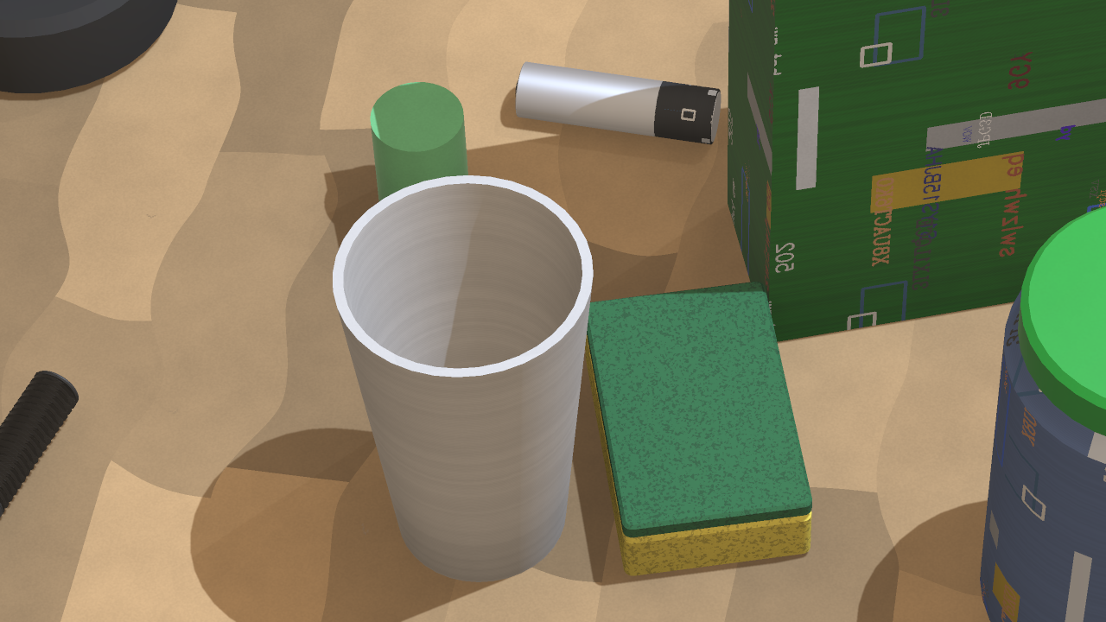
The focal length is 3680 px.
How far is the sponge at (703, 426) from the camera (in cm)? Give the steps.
Actual size ≈ 5.8 cm
Edge pixels: (602, 445), (791, 410)
Size in the image = √((791 − 602)² + (445 − 410)²) = 192 px
Distance from the camera = focal length × actual size / size in the image = 3680 × 5.8 / 192 = 111.2 cm
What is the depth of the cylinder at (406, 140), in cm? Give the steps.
Actual size ≈ 2.9 cm
Edge pixels: (372, 144), (464, 134)
Size in the image = √((464 − 372)² + (144 − 134)²) = 93 px
Distance from the camera = focal length × actual size / size in the image = 3680 × 2.9 / 93 = 114.8 cm
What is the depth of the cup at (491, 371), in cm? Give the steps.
Actual size ≈ 6.5 cm
Edge pixels: (366, 407), (584, 346)
Size in the image = √((584 − 366)² + (407 − 346)²) = 226 px
Distance from the camera = focal length × actual size / size in the image = 3680 × 6.5 / 226 = 105.8 cm
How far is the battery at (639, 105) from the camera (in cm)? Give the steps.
Actual size ≈ 6.7 cm
Edge pixels: (516, 88), (719, 117)
Size in the image = √((719 − 516)² + (117 − 88)²) = 205 px
Distance from the camera = focal length × actual size / size in the image = 3680 × 6.7 / 205 = 120.3 cm
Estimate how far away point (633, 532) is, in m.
1.072
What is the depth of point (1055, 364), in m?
0.965
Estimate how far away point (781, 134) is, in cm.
106.8
